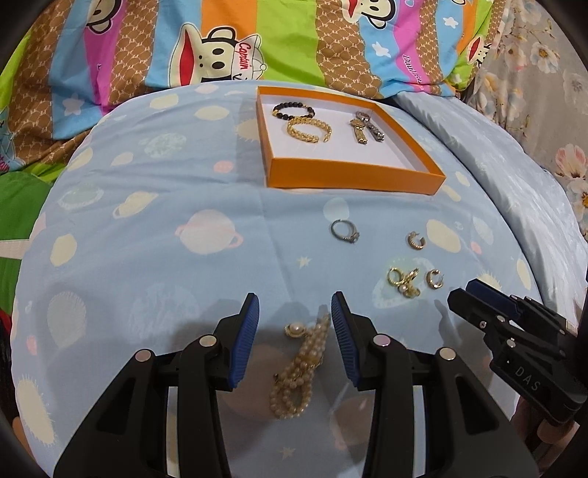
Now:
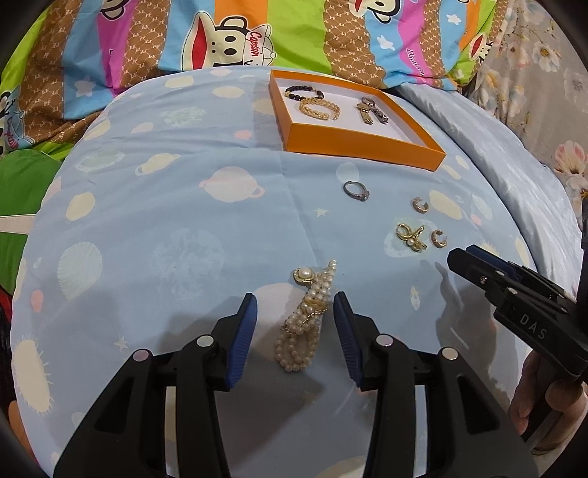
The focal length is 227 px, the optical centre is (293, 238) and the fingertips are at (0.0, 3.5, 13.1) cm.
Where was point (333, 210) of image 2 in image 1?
[318, 258]
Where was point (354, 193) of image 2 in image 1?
[342, 235]
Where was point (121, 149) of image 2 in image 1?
[100, 184]
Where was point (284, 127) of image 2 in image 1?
[267, 157]
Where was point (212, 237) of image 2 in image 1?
[188, 294]
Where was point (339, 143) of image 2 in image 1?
[327, 176]
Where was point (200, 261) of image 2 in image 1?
[177, 321]
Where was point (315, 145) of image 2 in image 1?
[299, 179]
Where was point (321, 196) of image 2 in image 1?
[305, 241]
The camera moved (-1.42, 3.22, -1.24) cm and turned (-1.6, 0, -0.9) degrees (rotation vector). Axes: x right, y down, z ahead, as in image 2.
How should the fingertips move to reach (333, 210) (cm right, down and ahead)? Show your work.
Same point in image 1: (318, 258)
Lens distortion: small
Without the rotation = (318, 258) rotated by (1.6, 0, 0.9) degrees = (318, 252)
Shift in y = 252 − 210 = 42 px
Pixels from centre = 252 − 238 = 14 px
Depth = (focal length × move down − pixels from centre × move ahead) ÷ shift = (227 × 3.22 − 14 × (-1.24)) ÷ 42 = (730.94 − (-17.36)) ÷ 42 = 748.3 ÷ 42 = 17.8 cm
Right of the camera = (x − centre x) × depth ÷ focal length = (333 − 293) × 17.8 ÷ 227 = 3.1 cm
Down from the camera = (y − centre y) × depth ÷ focal length = (210 − 238) × 17.8 ÷ 227 = -2.2 cm
Offset = (right, down, depth) − fingertips = (3.1, -2.2, 17.8) − (0.0, 3.5, 13.1) = (3.1, -5.7, 4.7) cm
Would closing now pinch that exact spot? no
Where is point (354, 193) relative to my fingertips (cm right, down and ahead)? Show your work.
Same point in image 1: (342, 235)
Lens distortion: small
Without the rotation = (342, 235) rotated by (1.6, 0, 0.9) degrees = (342, 229)
Shift in y = 229 − 193 = 36 px
Pixels from centre = 229 − 238 = -9 px
Depth = (focal length × move down − pixels from centre × move ahead) ÷ shift = (227 × 3.22 − (-9) × (-1.24)) ÷ 36 = (730.94 − 11.16) ÷ 36 = 719.78 ÷ 36 = 20.0 cm
Right of the camera ≈ 5.6 cm
Down from the camera ≈ -4.2 cm
Offset = (right, down, depth) − fingertips = (5.6, -4.2, 20.0) − (0.0, 3.5, 13.1) = (5.6, -7.7, 6.9) cm
Would closing now pinch that exact spot? no
